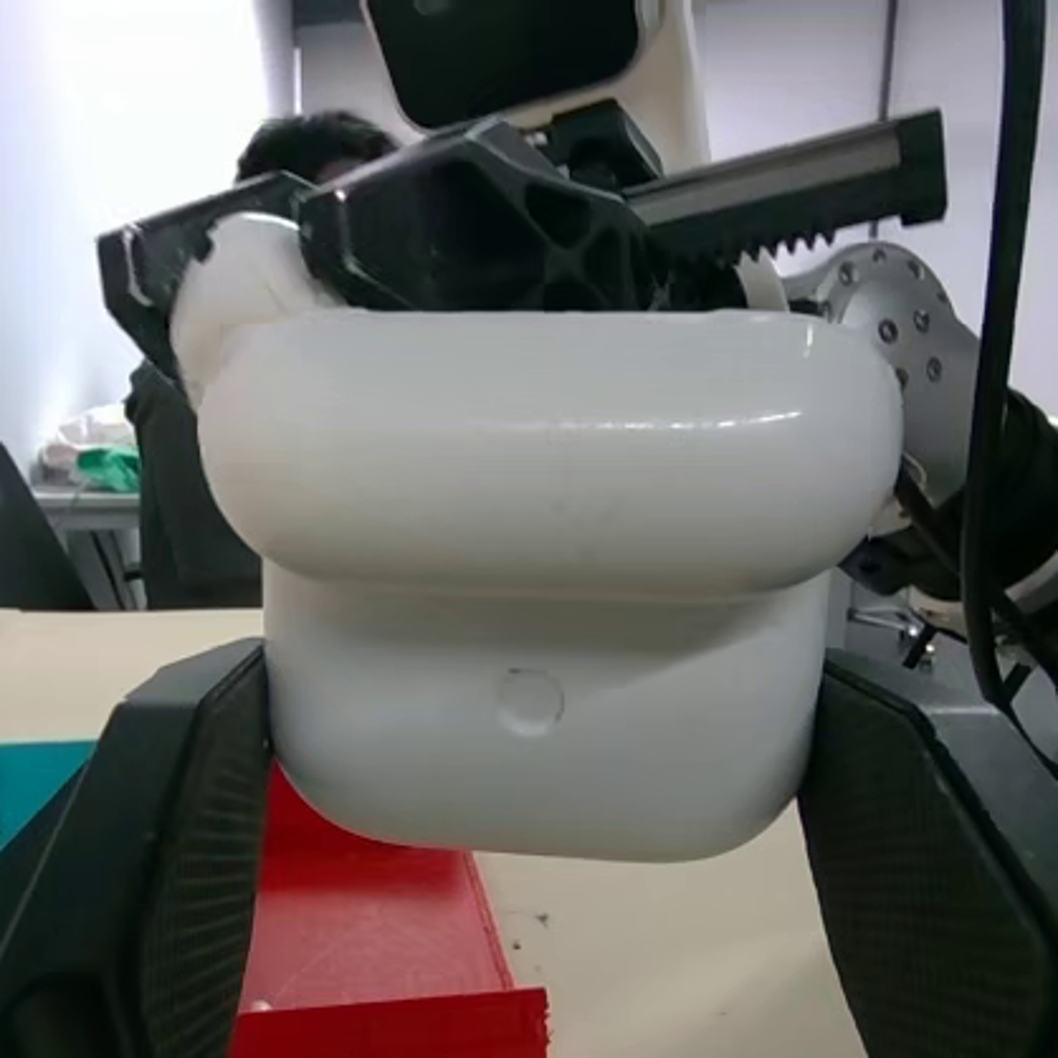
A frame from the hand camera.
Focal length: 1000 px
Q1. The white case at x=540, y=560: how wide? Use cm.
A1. 5.2 cm

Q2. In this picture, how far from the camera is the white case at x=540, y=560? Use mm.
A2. 76 mm

